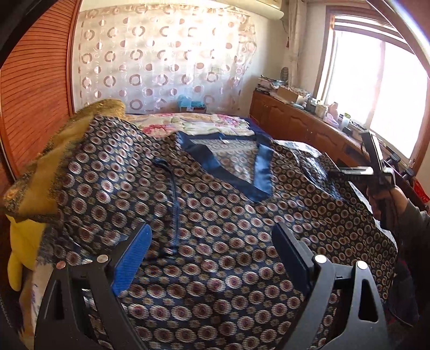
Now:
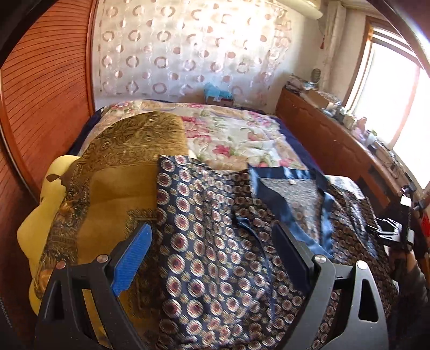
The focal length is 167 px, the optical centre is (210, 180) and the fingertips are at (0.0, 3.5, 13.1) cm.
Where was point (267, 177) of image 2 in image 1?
[198, 139]
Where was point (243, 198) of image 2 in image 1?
[168, 150]
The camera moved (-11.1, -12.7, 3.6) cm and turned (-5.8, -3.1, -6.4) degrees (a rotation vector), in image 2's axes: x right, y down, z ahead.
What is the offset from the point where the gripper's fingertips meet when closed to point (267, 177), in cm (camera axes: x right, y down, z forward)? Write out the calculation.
In image 1: (198, 139)
Lens distortion: small
With the camera's turn undone = (198, 139) rotated by (5.8, 3.1, 6.4) degrees = (213, 120)
Disparity in y = 120 − 177 = -57 px
Pixels from centre = 120 − 180 = -60 px
Depth = (focal length × move down − pixels from centre × move ahead) ÷ disparity = (167 × (-12.7) − (-60) × 3.6) ÷ (-57) = (-2120.9 − (-216)) ÷ (-57) = -1904.9 ÷ (-57) = 33.4 cm
Right of the camera ≈ 11.8 cm
Down from the camera ≈ -0.7 cm
From the fingertips = (right, down, depth) − fingertips = (11.8, -0.7, 33.4) − (0.0, 3.5, 13.1) = (11.8, -4.2, 20.3) cm
Between the fingers? no
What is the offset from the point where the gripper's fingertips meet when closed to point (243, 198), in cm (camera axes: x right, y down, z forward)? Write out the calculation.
In image 1: (168, 150)
Lens distortion: small
With the camera's turn undone = (168, 150) rotated by (5.8, 3.1, 6.4) degrees = (181, 129)
Disparity in y = 129 − 198 = -69 px
Pixels from centre = 129 − 180 = -51 px
Depth = (focal length × move down − pixels from centre × move ahead) ÷ disparity = (167 × (-12.7) − (-51) × 3.6) ÷ (-69) = (-2120.9 − (-183.6)) ÷ (-69) = -1937.3 ÷ (-69) = 28.1 cm
Right of the camera = (x − centre x) × depth ÷ focal length = (243 − 210) × 28.1 ÷ 167 = 5.6 cm
Down from the camera = (y − centre y) × depth ÷ focal length = (198 − 180) × 28.1 ÷ 167 = 3.0 cm
From the fingertips = (right, down, depth) − fingertips = (5.6, 3.0, 28.1) − (0.0, 3.5, 13.1) = (5.6, -0.5, 15.0) cm
Between the fingers? no
